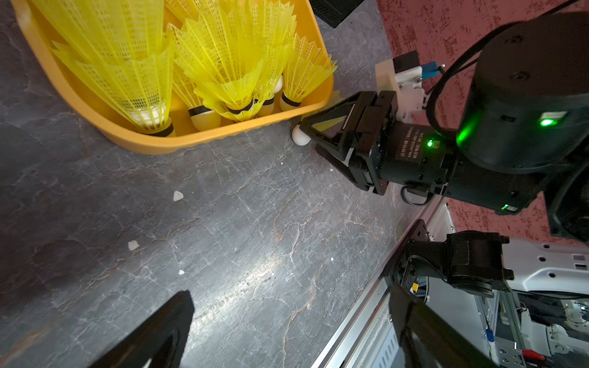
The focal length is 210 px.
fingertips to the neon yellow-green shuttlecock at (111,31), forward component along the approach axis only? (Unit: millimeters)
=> 69 millimeters
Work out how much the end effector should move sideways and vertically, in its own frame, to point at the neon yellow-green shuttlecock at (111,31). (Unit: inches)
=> left: 3.7 inches / up: 4.2 inches
